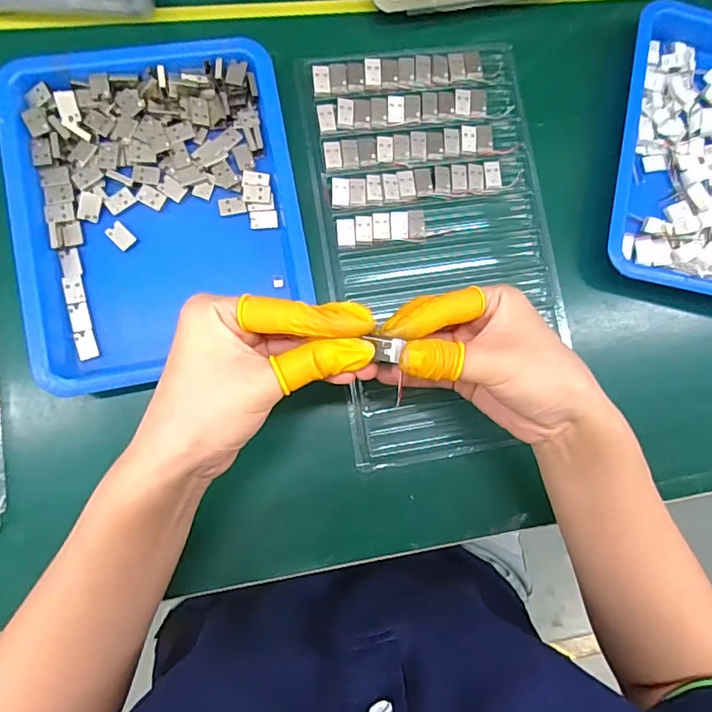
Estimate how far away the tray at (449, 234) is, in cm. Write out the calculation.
Edges: (407, 50), (472, 454)
Real size ≈ 29.2 cm
Apparent size = √((472 − 407)² + (454 − 50)²) = 409 px
Focal length ≈ 520 px
Distance from the camera = focal length × real size ÷ apparent size = 520 × 29.2 ÷ 409 = 37.1 cm
